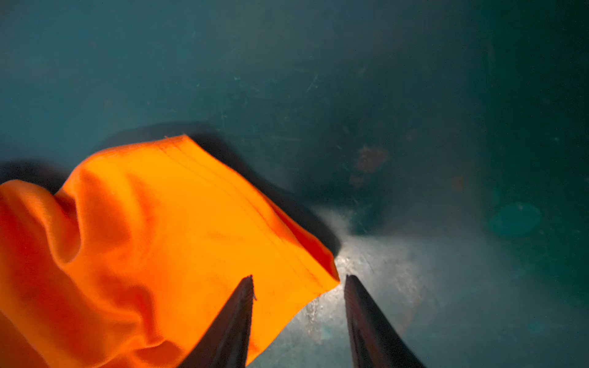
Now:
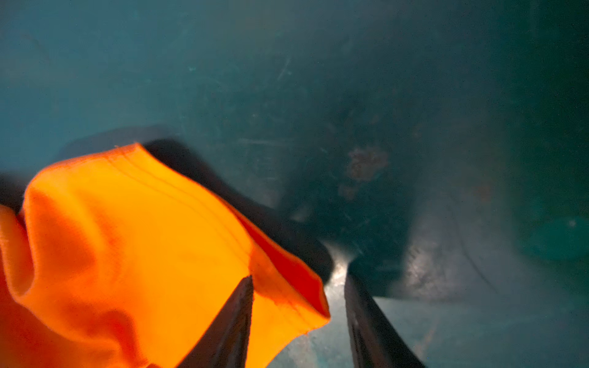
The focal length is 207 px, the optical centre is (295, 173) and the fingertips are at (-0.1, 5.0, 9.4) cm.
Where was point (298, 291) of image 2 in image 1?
[314, 260]
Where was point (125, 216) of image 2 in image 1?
[165, 196]
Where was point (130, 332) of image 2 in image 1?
[151, 308]
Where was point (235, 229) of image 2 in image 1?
[263, 210]
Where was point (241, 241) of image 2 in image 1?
[267, 220]
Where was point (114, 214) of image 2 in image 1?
[154, 195]
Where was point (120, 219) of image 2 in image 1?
[158, 200]
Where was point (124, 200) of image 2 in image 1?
[166, 182]
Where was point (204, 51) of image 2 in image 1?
[248, 65]
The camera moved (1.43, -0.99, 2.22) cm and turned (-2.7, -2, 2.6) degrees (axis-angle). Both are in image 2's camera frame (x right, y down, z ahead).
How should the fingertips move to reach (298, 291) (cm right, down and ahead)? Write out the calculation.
Same point in image 1: (314, 260)
Lens distortion: small
With the camera's turn undone = (314, 260) rotated by (2.7, 2, -2.6) degrees = (325, 248)
Parallax in y = 248 - 291 = -43 px
Pixels from centre = 248 - 173 = 75 px
Depth = (focal length * move down - pixels from centre * move ahead) / parallax = (207 * (-0.99) - 75 * 2.22) / (-43) = (-204.93 - 166.5) / (-43) = -371.43 / (-43) = 8.6 cm
Right of the camera ~ 0.1 cm
Down from the camera ~ 4.6 cm
From the fingertips = (right, down, depth) - fingertips = (0.1, 4.6, 8.6) - (-0.1, 5.0, 9.4) = (0.2, -0.4, -0.8) cm
Would closing now pinch that exact spot? yes
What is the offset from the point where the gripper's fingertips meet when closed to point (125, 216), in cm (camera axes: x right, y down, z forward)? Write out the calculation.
Same point in image 1: (165, 196)
Lens distortion: small
With the camera's turn undone = (165, 196) rotated by (2.7, 2, -2.6) degrees = (176, 191)
Parallax in x = 176 - 125 = 51 px
Pixels from centre = 176 - 295 = -119 px
Depth = (focal length * move right - pixels from centre * move ahead) / parallax = (207 * 1.43 - (-119) * 2.22) / 51 = (296.01 - (-264.18)) / 51 = 560.19 / 51 = 11.0 cm
Right of the camera = (x - centre x) * depth / focal length = (125 - 295) * 11.0 / 207 = -9.0 cm
Down from the camera = (y - centre y) * depth / focal length = (216 - 173) * 11.0 / 207 = 2.3 cm
From the fingertips = (right, down, depth) - fingertips = (-9.0, 2.3, 11.0) - (-0.1, 5.0, 9.4) = (-8.9, -2.7, 1.6) cm
Would closing now pinch that exact spot? no
